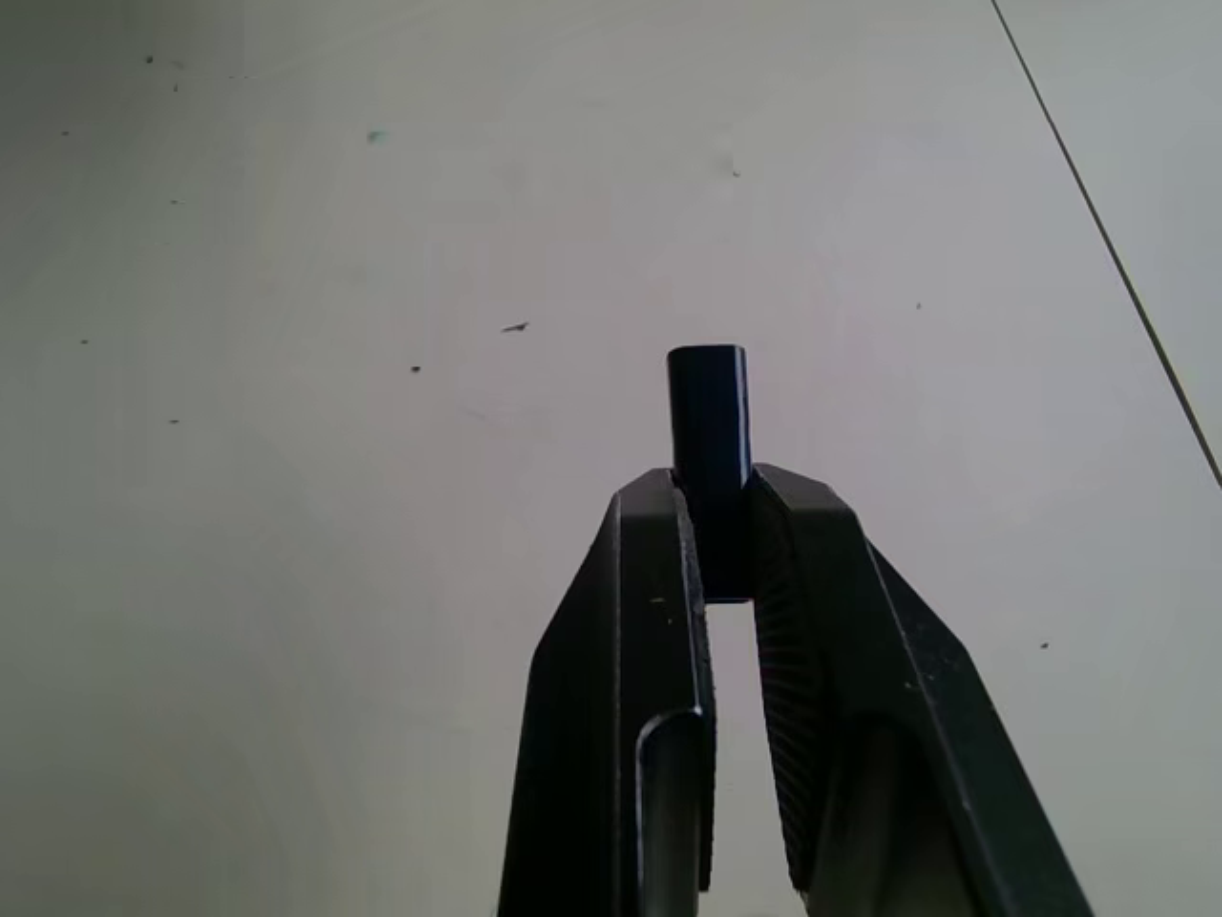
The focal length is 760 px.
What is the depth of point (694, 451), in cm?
9.5
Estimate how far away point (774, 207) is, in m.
0.22
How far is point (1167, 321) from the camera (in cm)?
23.6
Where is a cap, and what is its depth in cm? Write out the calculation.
Position in the image: (709, 434)
Endpoints: (705, 347), (720, 601)
Apparent span = √((720 − 705)² + (601 − 347)²) = 254 px
True span ≈ 3.2 cm
Distance = focal length × true span / apparent span = 760 × 3.2 / 254 = 9.6 cm
